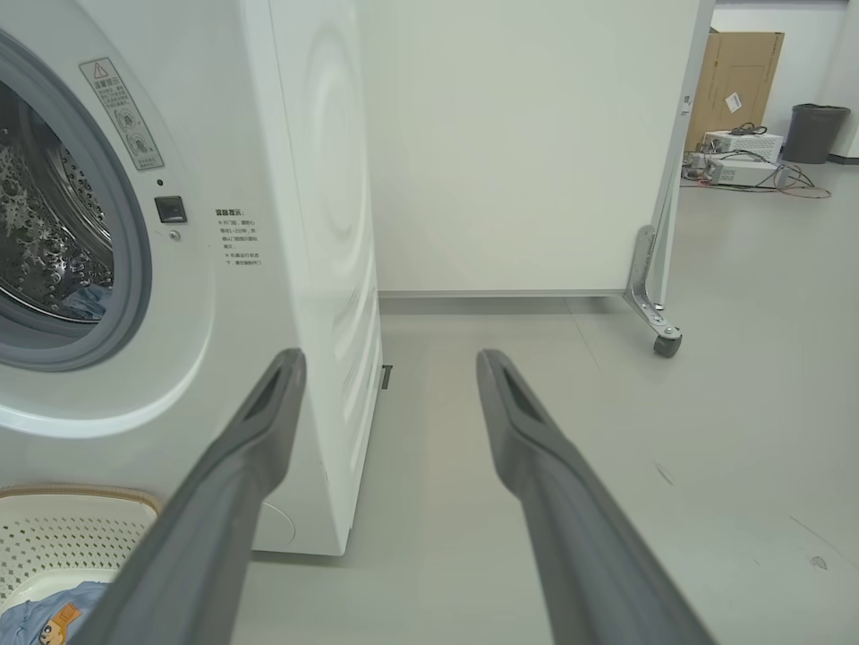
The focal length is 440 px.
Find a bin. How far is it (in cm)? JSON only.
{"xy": [817, 119], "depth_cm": 201.3}
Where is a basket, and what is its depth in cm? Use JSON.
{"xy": [38, 538], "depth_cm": 55.2}
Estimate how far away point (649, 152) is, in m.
0.87
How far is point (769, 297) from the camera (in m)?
1.08
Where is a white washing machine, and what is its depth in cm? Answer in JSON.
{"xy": [173, 184], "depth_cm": 34.4}
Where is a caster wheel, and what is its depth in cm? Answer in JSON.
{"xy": [666, 346], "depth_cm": 89.2}
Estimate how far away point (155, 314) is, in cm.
41.2
